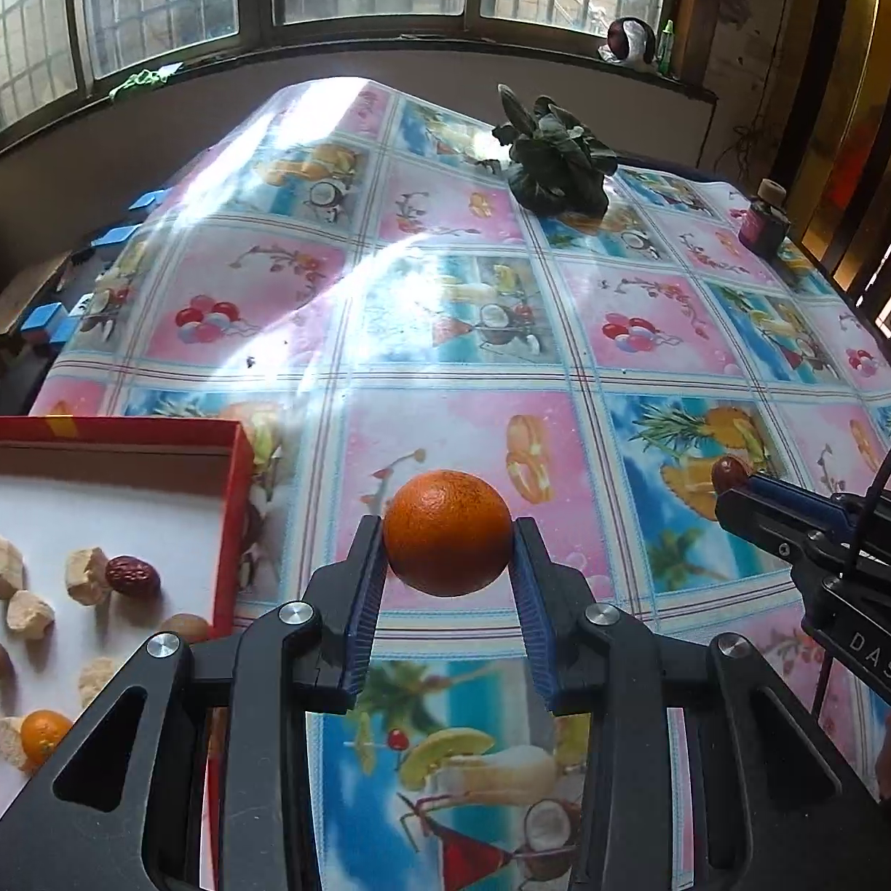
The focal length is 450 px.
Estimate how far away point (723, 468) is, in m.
0.168
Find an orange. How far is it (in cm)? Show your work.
Location: (445, 525)
Edges: (383, 533), (512, 533)
Size in the image = 512 − 383 = 129 px
Physical size ≈ 3.2 cm
Depth = focal length × physical size / size in the image = 450 × 3.2 / 129 = 11.2 cm
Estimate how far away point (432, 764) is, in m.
0.140
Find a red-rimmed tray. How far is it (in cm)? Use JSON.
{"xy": [153, 489], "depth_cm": 19.8}
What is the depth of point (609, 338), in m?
0.293
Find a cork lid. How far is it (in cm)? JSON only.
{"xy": [772, 193], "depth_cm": 37.1}
